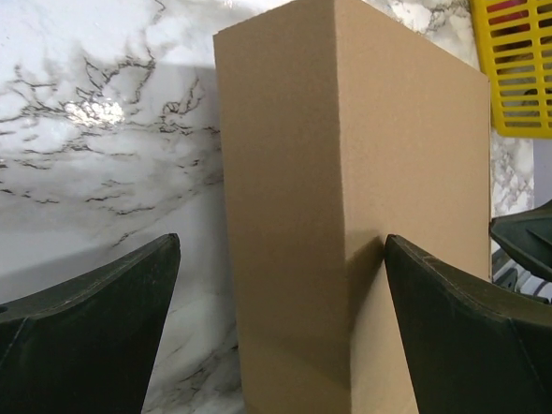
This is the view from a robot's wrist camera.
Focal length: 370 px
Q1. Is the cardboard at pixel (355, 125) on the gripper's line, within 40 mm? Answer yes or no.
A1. no

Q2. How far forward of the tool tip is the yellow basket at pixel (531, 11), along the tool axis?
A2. I'd say 32.2 cm.

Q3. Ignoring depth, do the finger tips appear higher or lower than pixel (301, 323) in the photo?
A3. In the photo, the finger tips appear higher than pixel (301, 323).

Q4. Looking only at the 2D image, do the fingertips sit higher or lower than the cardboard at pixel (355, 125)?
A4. The fingertips are lower in the 2D image.

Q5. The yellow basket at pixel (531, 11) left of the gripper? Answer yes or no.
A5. no

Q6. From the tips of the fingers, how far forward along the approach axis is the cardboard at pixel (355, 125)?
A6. It's 2.2 cm.

